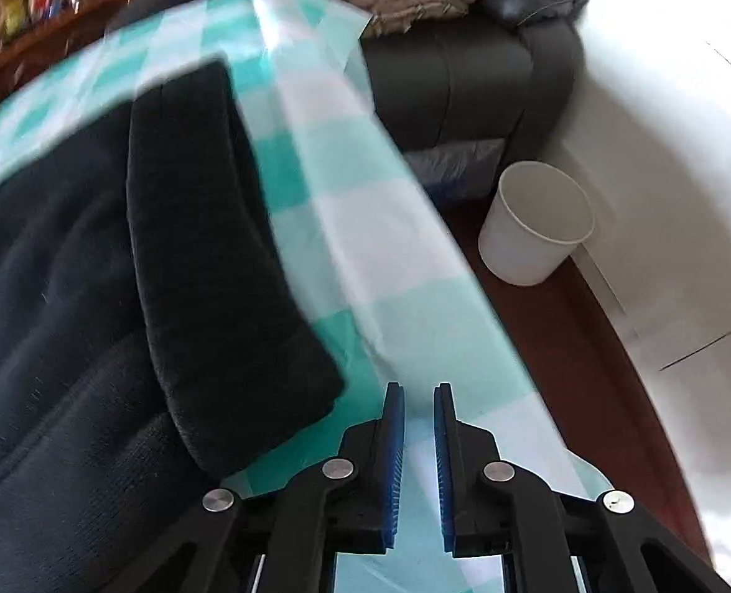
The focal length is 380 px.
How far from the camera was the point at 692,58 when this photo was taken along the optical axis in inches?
14.86

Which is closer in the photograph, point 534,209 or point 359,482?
point 359,482

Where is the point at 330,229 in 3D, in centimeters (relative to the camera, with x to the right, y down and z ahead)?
(-1.6, -2.9, 16.4)

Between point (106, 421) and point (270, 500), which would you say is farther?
point (106, 421)

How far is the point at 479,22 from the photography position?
1.846ft

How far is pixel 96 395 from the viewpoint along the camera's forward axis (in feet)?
0.366

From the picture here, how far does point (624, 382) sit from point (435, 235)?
0.886 metres

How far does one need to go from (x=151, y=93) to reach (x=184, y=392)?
143 millimetres

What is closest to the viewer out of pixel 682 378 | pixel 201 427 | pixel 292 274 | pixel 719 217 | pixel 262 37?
pixel 201 427

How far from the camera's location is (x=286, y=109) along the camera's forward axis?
20.4 centimetres

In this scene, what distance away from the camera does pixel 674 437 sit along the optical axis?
0.671 m

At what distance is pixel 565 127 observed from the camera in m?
0.749

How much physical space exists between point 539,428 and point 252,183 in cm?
15.8

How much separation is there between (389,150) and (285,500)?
0.570ft

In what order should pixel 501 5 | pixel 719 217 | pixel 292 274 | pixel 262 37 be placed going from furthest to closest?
pixel 501 5 → pixel 719 217 → pixel 262 37 → pixel 292 274

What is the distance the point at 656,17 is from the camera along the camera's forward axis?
1.313ft

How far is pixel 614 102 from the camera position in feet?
1.936

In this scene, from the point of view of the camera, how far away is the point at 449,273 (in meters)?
0.157

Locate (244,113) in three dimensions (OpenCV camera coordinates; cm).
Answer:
(-7.6, -10.9, 20.5)

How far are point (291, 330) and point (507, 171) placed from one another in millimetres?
775

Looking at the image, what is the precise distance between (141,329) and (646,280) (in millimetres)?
885

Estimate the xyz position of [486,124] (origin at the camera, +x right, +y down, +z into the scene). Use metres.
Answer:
(0.222, -0.332, 0.657)

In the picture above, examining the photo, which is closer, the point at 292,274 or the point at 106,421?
the point at 106,421
